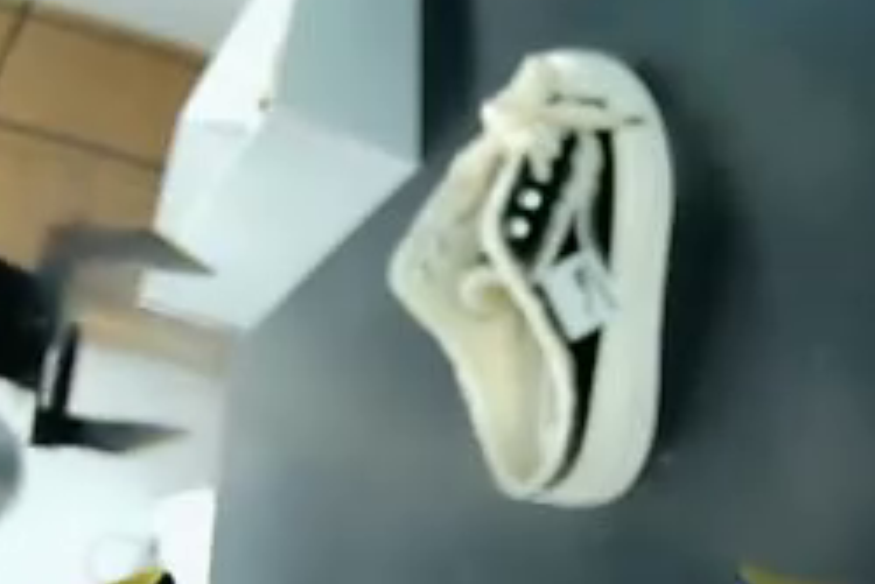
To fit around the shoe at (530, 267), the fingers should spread 5 inches.
